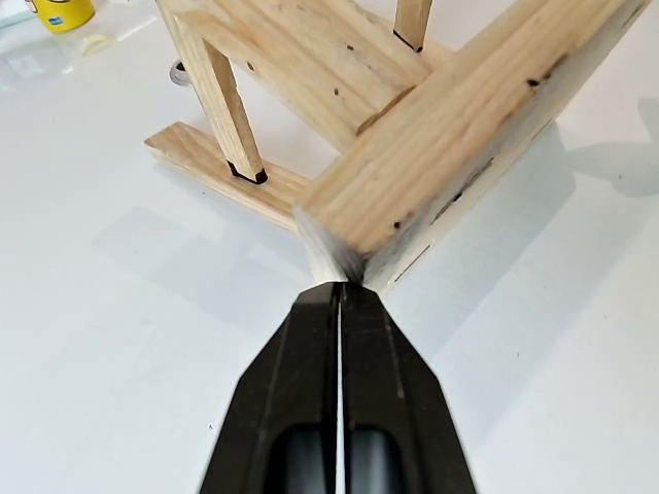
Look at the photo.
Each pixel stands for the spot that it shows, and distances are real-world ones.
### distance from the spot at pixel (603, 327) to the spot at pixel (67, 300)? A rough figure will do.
Approx. 35 cm

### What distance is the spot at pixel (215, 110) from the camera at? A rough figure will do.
Approx. 18 cm

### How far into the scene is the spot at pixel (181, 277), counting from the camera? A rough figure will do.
Approx. 22 cm

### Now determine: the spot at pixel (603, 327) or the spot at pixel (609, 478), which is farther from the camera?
The spot at pixel (603, 327)

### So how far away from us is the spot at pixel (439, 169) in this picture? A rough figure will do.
Approx. 8 cm

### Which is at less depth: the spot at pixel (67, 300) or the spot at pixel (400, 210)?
The spot at pixel (400, 210)

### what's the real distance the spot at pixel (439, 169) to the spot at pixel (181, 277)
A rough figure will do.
Approx. 20 cm

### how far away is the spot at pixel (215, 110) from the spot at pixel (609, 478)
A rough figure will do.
Approx. 28 cm

